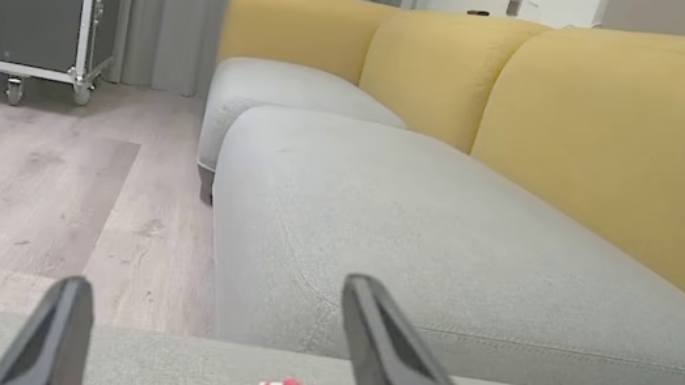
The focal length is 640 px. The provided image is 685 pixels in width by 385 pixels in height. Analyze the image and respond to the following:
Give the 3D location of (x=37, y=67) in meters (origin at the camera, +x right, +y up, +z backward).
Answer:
(-1.159, 0.489, -2.326)

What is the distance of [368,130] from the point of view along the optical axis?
57.46 inches

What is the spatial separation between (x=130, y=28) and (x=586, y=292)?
10.362ft

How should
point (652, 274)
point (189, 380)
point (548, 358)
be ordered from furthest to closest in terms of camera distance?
point (652, 274), point (548, 358), point (189, 380)

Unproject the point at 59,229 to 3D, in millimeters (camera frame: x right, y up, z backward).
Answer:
(-641, -81, -1374)

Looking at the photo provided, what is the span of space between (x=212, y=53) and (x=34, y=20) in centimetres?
131.8

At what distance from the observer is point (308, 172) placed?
97.8 centimetres

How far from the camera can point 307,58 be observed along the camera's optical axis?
9.188 feet

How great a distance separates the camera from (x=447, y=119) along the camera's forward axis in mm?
1856

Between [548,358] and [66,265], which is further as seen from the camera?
[66,265]

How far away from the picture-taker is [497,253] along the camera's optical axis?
779 mm

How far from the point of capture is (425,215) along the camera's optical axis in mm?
859

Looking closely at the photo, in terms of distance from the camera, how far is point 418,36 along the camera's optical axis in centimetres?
227.7

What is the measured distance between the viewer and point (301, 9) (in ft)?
9.04

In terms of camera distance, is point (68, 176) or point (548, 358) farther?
point (68, 176)

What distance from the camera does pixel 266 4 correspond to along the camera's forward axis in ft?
9.03

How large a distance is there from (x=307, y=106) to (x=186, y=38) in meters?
2.02

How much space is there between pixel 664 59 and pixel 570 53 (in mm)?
285

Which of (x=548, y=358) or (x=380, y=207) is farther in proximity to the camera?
(x=380, y=207)

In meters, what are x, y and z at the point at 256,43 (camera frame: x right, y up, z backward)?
(-0.372, 0.634, -2.776)

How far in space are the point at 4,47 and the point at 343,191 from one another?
196.2cm

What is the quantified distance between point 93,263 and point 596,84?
1035mm

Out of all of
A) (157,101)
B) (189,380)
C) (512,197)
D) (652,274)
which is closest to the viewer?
(189,380)
